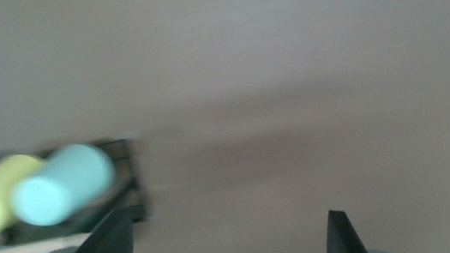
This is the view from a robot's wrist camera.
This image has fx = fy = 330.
If you stood in front of the camera facing into its lens, which hand would be on the side of the light blue cup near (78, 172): right or left?
Answer:
Right.
Sweeping your eyes across from the left edge, would the light blue cup be seen before or after the midpoint?
Answer:
Before.
